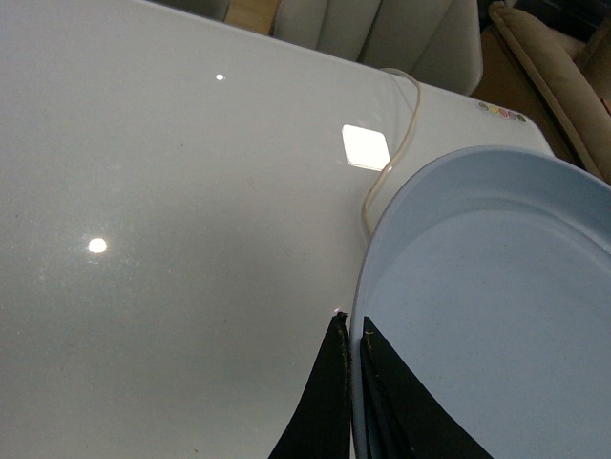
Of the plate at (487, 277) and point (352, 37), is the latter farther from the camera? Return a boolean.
True
